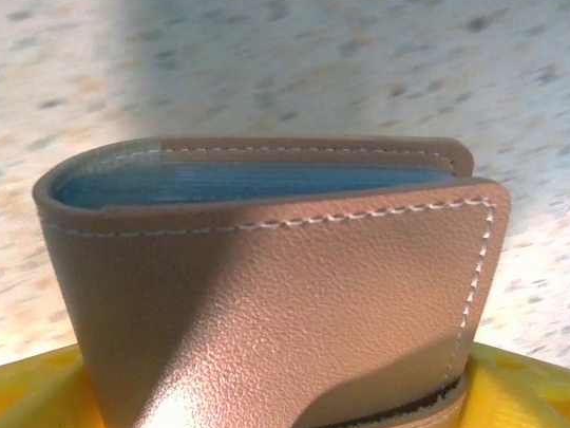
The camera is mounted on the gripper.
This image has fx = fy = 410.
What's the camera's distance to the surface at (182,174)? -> 7.2 centimeters
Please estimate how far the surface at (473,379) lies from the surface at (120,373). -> 6.5 centimeters
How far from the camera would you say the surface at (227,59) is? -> 8.4 centimeters
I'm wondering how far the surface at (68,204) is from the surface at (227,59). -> 4.3 centimeters
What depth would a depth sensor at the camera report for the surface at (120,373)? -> 6.4 centimeters
